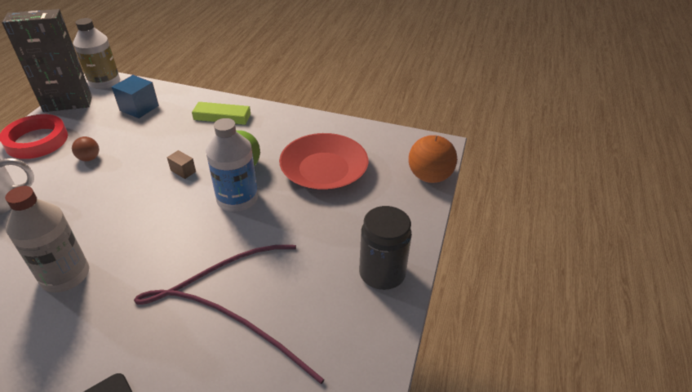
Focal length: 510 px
The z-distance from the camera to the block at (181, 164) is 84.1 cm.
Looking through the camera, the bottle at (45, 241) is about 62.7 cm away.
Between the spot at pixel (22, 100) and the spot at pixel (82, 114), the more distant from the lens is the spot at pixel (22, 100).
Along the camera's viewing axis, the spot at pixel (392, 251) is 63.7 cm out.
The distance of the spot at pixel (388, 267) from the block at (181, 164) is about 40.0 cm.
